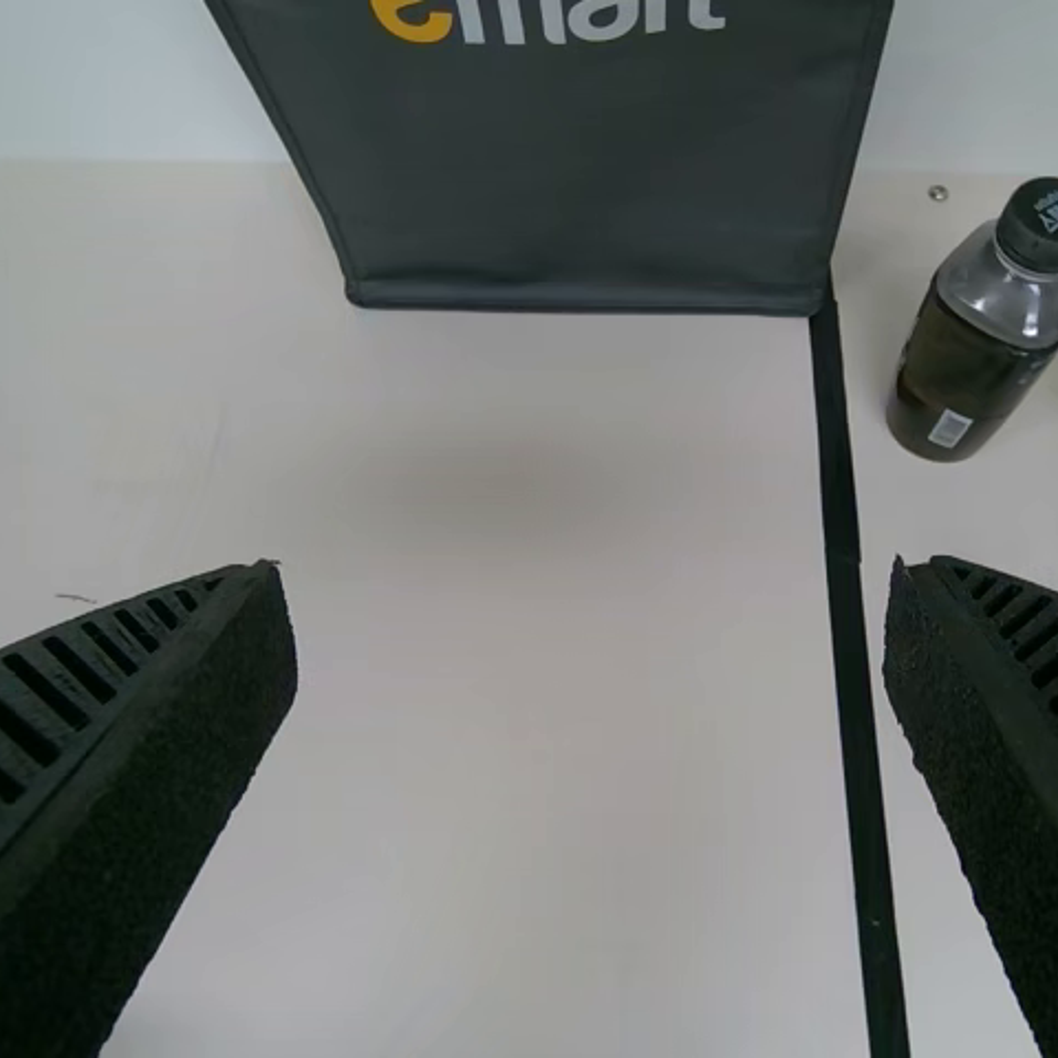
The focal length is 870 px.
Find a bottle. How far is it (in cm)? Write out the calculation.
Pixel: (1010, 296)
Edges: (935, 273), (1050, 359)
Size in the image = √((1050 - 935)² + (359 - 273)²) = 144 px
Real size ≈ 6.8 cm
Distance = focal length × real size / size in the image = 870 × 6.8 / 144 = 41.1 cm
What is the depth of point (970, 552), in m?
0.49
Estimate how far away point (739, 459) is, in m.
0.51
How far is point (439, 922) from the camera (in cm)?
39.6
